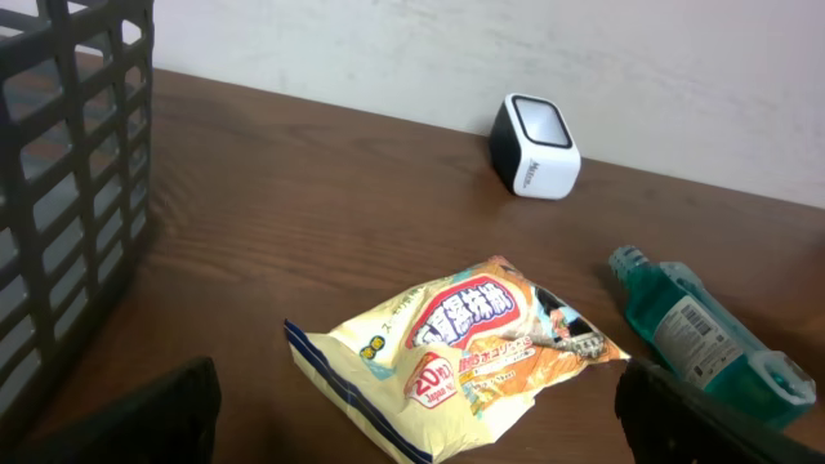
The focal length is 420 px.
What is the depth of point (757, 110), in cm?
65.6
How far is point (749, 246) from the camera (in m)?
0.590
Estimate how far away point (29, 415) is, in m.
0.201
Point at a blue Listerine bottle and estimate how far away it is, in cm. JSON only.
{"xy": [714, 353], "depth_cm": 30.4}
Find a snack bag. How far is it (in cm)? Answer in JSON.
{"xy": [426, 392], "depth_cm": 22.7}
